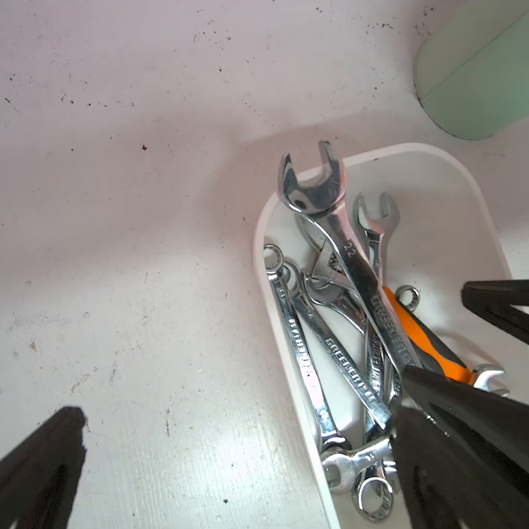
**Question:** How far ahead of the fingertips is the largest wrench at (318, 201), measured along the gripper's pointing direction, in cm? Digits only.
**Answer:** 13.7

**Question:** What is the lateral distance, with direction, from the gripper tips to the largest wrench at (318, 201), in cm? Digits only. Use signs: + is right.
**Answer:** +5.3

